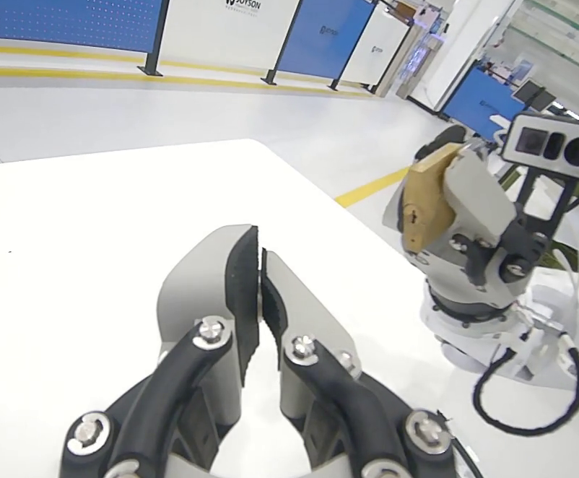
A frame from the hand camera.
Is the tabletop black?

No, the tabletop is white.

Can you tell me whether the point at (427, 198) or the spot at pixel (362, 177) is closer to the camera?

The point at (427, 198).

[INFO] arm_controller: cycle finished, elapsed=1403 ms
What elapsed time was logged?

The logged elapsed time was 1403 ms.

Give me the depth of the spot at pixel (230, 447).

29 centimeters.

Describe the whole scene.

A gripper with grey and black fingers is closed above a plain white table. To the right, another robot gripper holds a tan or golden-brown object. Behind them is a pale floor with yellow lines, along with blue and white partition panels.

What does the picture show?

It shows a closed robot gripper over a white table, with a second gripper holding a tan object on the right.

